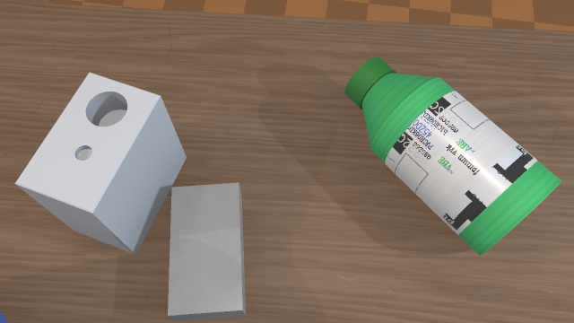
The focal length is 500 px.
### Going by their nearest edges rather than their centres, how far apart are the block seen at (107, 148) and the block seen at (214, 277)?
Approximately 0.8 cm.

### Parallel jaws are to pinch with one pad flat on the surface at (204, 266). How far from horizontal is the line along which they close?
Approximately 90°.

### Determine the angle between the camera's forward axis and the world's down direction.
Approximately 26°.

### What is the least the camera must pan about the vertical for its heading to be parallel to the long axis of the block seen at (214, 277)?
Approximately 4°.

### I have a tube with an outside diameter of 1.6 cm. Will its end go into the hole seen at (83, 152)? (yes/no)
No.

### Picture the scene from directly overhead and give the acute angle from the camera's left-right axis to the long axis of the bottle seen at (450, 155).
Approximately 50°.

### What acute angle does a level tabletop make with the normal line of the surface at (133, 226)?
Approximately 0°.

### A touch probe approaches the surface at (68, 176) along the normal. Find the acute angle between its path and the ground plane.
Approximately 90°.

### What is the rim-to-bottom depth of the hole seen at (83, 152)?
Approximately 0.3 cm.

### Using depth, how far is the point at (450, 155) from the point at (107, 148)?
Approximately 16.8 cm.

